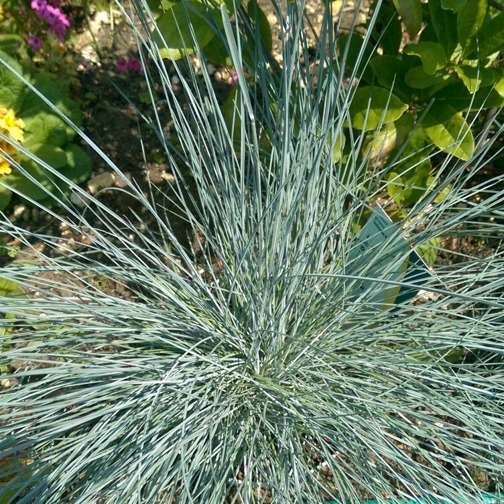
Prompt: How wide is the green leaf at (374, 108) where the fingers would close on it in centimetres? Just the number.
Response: 4.1

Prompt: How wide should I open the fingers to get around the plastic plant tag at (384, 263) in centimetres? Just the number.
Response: 7.0

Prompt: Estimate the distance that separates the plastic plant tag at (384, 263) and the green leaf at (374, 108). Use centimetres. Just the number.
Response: 15.7

